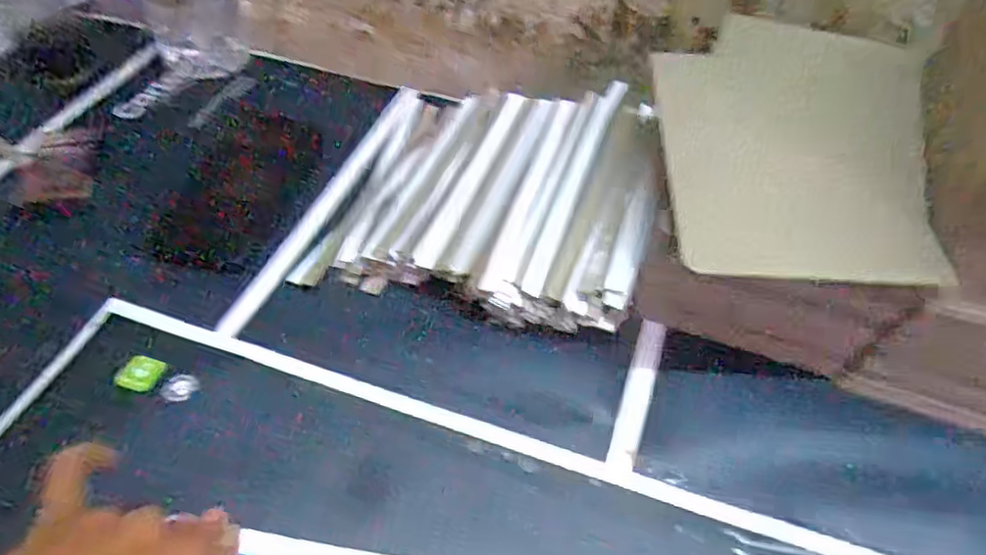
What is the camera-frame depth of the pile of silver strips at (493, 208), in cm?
51.9
